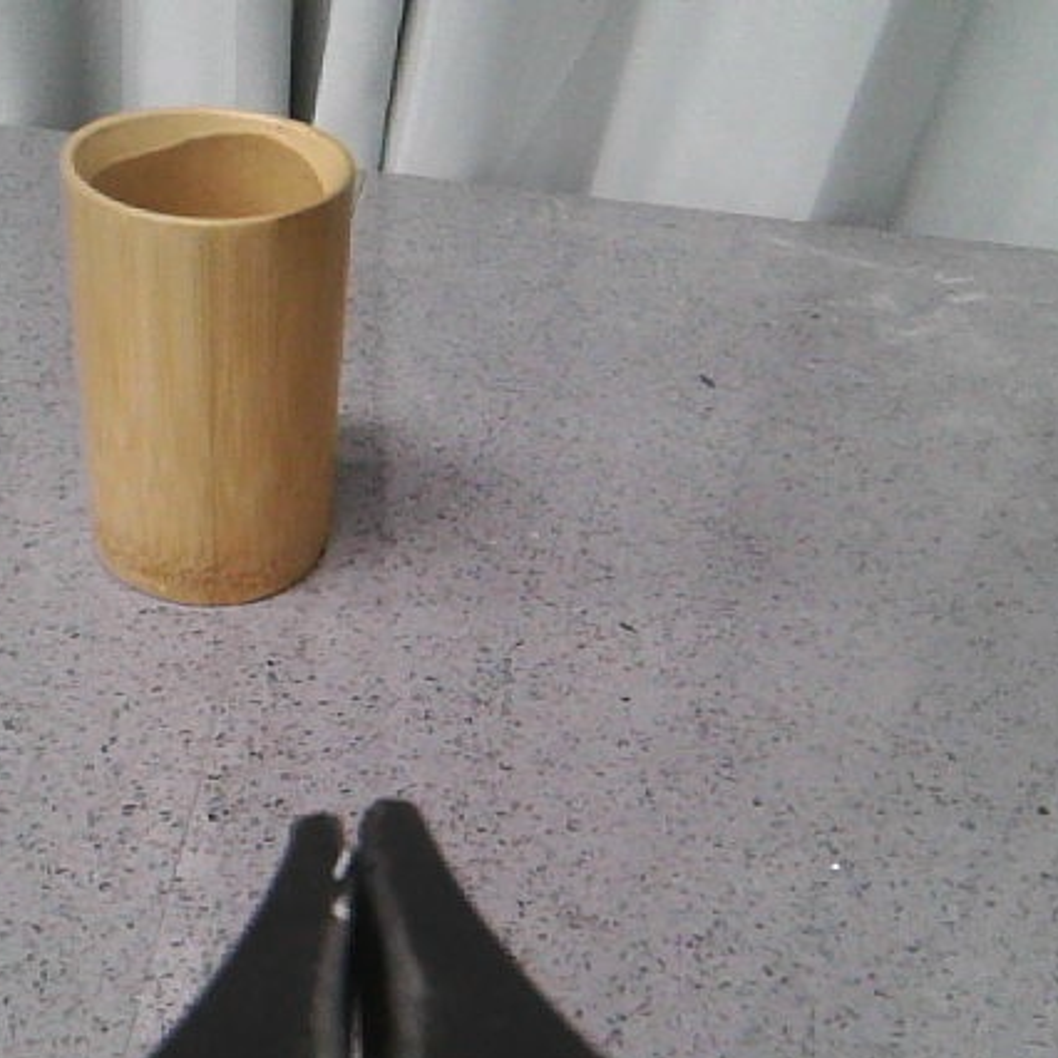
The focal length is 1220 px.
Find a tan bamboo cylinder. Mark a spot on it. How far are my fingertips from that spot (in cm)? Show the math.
Where the fingertips would meet: pixel (380, 902), depth ≈ 11.7 cm
Tan bamboo cylinder: pixel (189, 334), depth ≈ 32.6 cm
Ahead = object depth - fingertip depth = 32.6 - 11.7 = 20.9 cm
Right of the fingertips ≈ -4.5 cm
Down from the fingertips ≈ -9.4 cm
Total distance = √(ahead² + right² + down²) = √(20.9² + (-4.5)² + (-9.4)²) = 23.4 cm
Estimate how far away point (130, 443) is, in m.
0.354
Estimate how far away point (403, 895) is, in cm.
9.5
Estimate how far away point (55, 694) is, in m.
0.352
